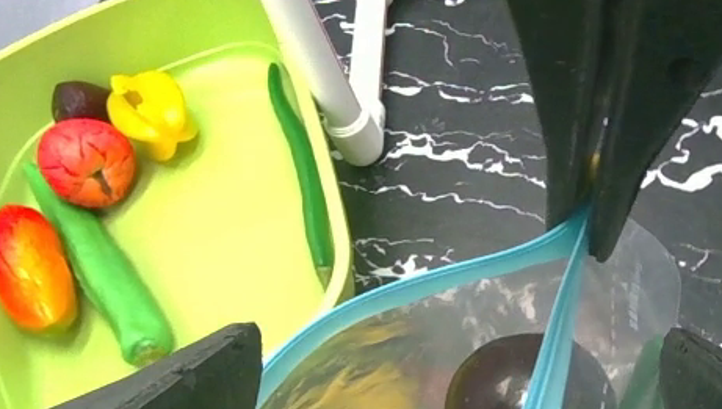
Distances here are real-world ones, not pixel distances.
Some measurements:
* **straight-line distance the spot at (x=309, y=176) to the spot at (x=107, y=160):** 6.1 inches.
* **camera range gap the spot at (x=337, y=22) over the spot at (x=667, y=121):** 18.8 inches.
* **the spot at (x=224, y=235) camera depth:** 20.6 inches.
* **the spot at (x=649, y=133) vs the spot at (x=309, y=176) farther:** The spot at (x=309, y=176).
